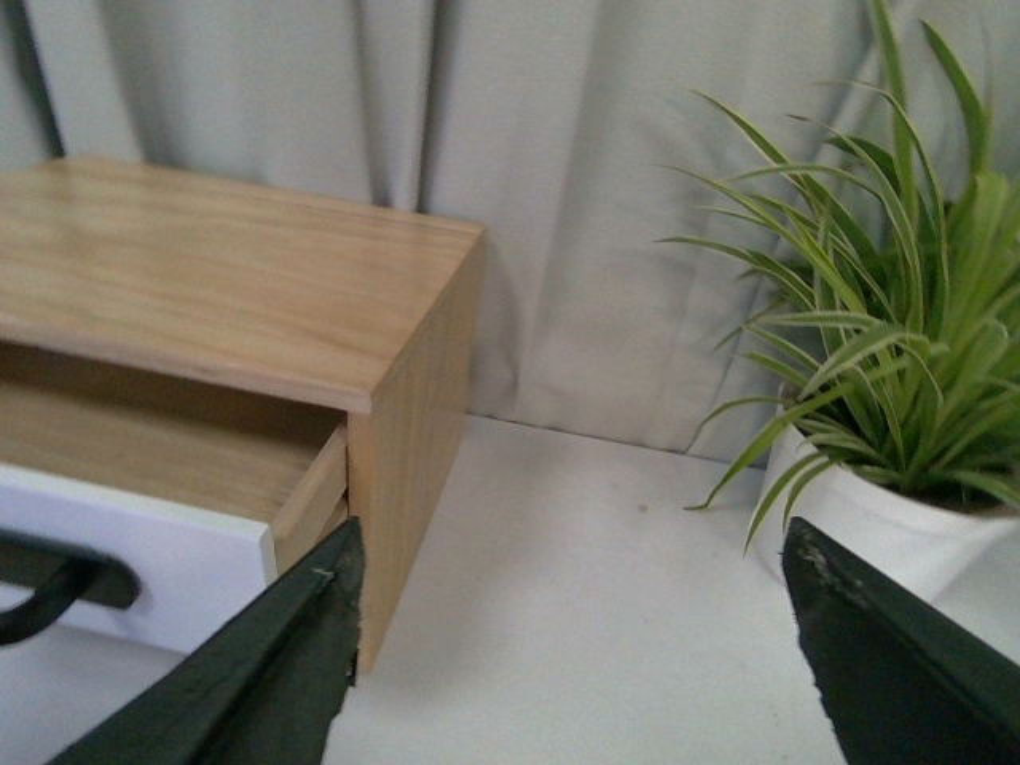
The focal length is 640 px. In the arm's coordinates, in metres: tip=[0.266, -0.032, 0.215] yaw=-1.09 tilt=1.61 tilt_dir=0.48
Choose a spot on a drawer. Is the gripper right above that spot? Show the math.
Drawer: at (152, 550)
Going straight down, the gripper lands: below the picture
Error right in the picture ≈ -0.130 m
Error up in the picture ≈ 0.098 m
Picture right, in the arm's axes = (cos(yaw), sin(yaw)) = (cos(-1.09), sin(-1.09)) = (0.462, -0.887)
Picture up, in the arm's axes = (-sin(yaw), cos(yaw)) = (0.887, 0.462)
Move = error right × picture right + error up × picture up = -0.130 × (0.462, -0.887) + 0.098 × (0.887, 0.462) = (0.027, 0.161) m
Goal = tip + move = (0.266, -0.032) + (0.027, 0.161) = (0.293, 0.129) m
Distance to move = √(0.027² + 0.161²) = 0.163 m
Lined up (within 0.02 m)? 0.163 ≥ 0.02, so no
